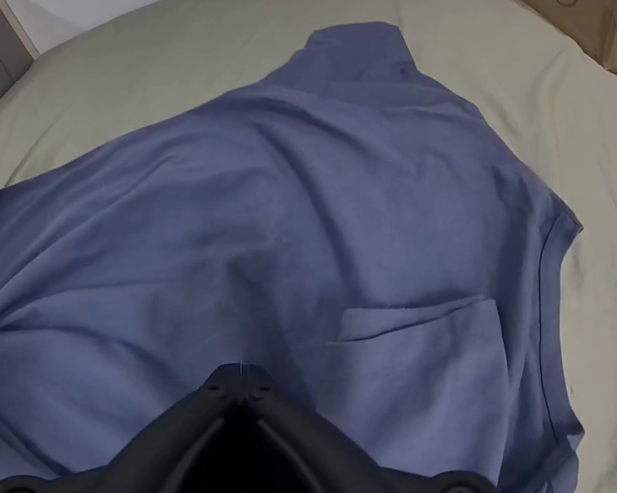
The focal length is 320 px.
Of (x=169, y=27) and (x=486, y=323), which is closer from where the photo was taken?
(x=486, y=323)

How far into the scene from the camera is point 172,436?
6.3 centimetres

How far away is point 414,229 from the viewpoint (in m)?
0.195

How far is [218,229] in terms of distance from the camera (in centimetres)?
20.2

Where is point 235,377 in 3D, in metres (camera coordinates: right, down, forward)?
(-0.022, 0.042, 0.095)

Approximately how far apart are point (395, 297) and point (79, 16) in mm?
1225

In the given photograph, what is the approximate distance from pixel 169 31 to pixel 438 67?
48.9 cm

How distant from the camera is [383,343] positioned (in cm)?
15.8

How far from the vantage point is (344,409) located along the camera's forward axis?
14.3 cm

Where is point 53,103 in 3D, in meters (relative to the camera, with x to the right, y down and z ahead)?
(-0.444, -0.261, 0.407)

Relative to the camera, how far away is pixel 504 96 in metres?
0.278

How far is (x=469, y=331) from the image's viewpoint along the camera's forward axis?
0.515 feet

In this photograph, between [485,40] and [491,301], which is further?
[485,40]

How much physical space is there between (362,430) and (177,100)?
14.27 inches

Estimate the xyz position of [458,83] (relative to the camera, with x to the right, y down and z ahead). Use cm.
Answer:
(16.7, -16.6, 29.2)

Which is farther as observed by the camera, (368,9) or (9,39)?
(9,39)

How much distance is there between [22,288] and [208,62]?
1.167 ft

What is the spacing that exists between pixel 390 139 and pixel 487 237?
0.099 meters

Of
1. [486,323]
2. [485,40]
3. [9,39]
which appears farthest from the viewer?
[9,39]

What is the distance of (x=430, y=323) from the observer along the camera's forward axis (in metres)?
0.162

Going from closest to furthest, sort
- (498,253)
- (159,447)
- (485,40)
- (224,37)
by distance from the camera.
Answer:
(159,447)
(498,253)
(485,40)
(224,37)

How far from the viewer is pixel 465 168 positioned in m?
0.218

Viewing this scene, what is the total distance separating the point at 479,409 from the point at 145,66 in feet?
1.846
